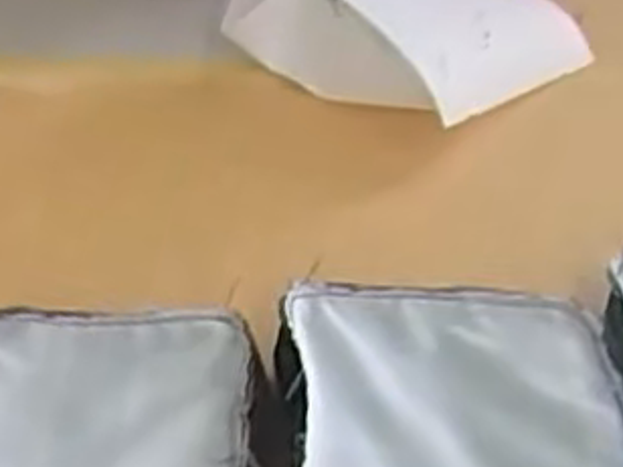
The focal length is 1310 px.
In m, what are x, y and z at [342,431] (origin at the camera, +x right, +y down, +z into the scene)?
(0.010, 0.063, 0.420)

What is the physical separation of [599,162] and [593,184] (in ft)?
0.039

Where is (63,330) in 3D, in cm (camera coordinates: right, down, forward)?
(-8.5, 3.3, 44.9)

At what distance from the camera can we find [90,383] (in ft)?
1.443

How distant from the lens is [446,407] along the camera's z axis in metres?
0.432

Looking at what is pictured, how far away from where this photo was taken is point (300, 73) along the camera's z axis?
56.1 centimetres

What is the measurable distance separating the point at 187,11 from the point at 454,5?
140mm

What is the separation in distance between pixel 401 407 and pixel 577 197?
0.553 ft

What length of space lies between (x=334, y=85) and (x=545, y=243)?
11.1 cm

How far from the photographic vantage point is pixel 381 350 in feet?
1.467

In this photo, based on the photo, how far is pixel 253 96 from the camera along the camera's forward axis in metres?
0.564

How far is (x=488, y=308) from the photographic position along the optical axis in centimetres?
45.7

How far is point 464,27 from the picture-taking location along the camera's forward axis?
558 millimetres

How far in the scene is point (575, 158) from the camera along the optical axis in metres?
0.563

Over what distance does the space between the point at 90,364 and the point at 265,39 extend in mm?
180

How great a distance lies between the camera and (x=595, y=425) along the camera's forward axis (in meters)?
0.422

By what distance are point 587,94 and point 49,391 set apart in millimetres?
276

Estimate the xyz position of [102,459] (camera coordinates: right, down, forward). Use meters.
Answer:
(-0.066, 0.072, 0.418)
